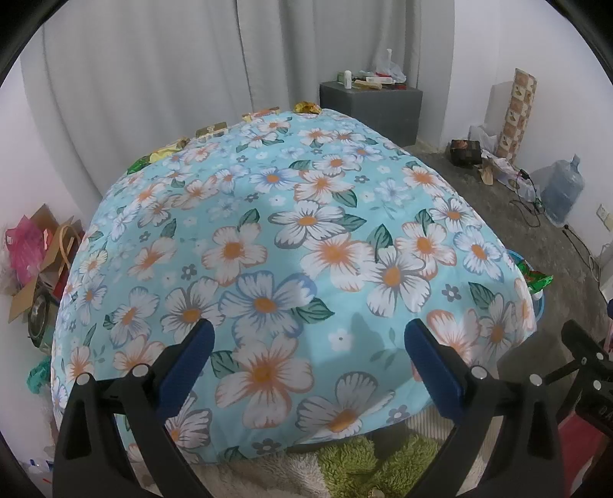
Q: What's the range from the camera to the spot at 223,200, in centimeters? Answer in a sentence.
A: The camera sees the spot at 223,200 at a depth of 27.4 centimeters.
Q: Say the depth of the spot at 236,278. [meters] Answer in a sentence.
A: From where the picture was taken, the spot at 236,278 is about 0.197 meters away.
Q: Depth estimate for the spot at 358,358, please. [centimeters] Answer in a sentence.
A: The spot at 358,358 sits 14.4 centimeters from the camera.
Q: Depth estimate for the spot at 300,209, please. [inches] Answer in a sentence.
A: The distance from the camera to the spot at 300,209 is 9.8 inches.
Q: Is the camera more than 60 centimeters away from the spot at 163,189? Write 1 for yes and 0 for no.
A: 0
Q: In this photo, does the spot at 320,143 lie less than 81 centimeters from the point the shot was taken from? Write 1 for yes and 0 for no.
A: 1
